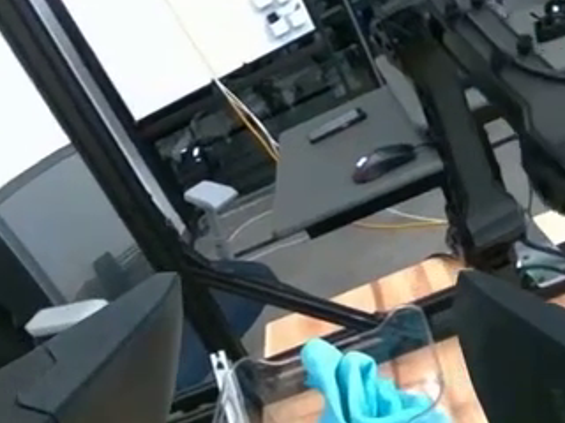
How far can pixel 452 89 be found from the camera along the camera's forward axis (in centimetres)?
58.3

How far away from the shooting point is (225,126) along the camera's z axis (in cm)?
369.7

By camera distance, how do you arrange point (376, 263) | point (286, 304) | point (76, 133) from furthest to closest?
point (376, 263)
point (286, 304)
point (76, 133)

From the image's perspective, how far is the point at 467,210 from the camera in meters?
0.66

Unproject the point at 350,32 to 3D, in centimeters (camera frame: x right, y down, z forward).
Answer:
(42.2, -111.7, 354.7)

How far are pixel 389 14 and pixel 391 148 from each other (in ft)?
2.00

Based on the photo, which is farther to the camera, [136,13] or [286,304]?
[136,13]

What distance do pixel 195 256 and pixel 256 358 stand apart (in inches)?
6.24

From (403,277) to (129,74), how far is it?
3043mm

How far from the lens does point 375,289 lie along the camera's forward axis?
920 mm

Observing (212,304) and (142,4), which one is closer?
(212,304)

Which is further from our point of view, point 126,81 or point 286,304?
point 126,81

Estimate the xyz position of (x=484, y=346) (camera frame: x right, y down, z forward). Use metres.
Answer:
(0.033, 0.022, 0.095)

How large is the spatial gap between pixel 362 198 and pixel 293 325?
29.9 cm

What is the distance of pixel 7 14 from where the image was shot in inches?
22.87

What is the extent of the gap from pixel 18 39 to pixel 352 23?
3.17m

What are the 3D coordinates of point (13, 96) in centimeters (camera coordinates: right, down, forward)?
(-144.4, -62.0, 301.6)

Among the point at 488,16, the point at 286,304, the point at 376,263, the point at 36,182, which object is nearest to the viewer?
the point at 488,16

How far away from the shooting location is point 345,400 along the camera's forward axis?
61.1 centimetres

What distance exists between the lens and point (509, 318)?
8.7cm

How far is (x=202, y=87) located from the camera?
3.62m

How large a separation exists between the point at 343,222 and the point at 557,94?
0.74m

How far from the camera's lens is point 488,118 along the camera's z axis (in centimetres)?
60.0
